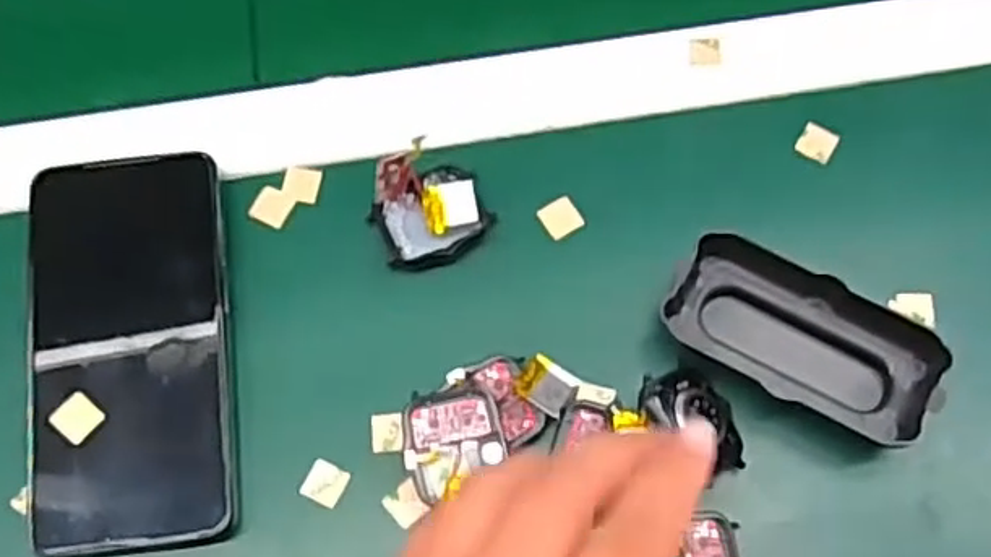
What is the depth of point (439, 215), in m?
0.370
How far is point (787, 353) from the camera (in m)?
0.371
